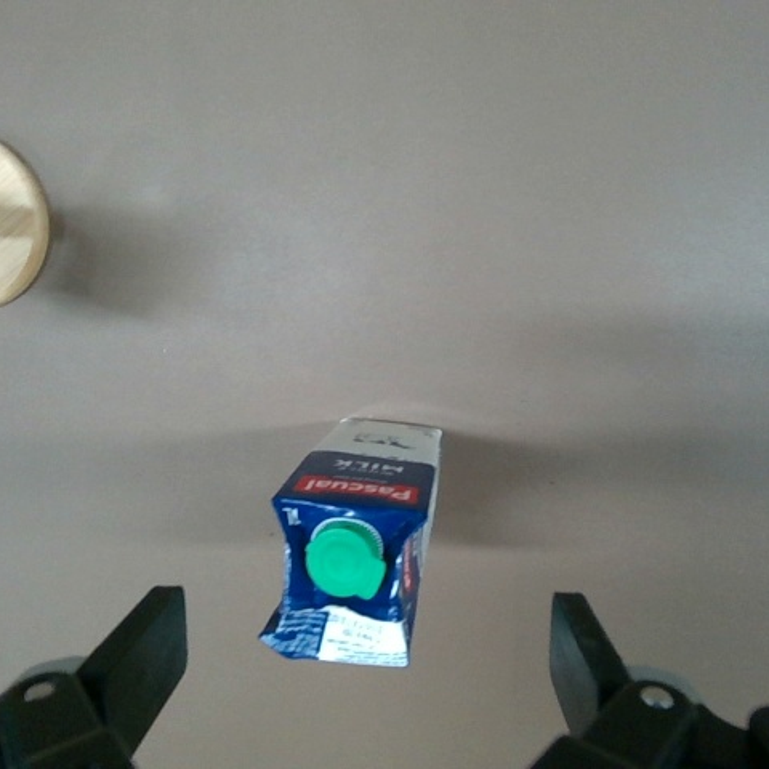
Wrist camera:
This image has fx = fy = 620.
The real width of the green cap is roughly 0.035 m.
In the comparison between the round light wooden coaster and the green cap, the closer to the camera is the green cap.
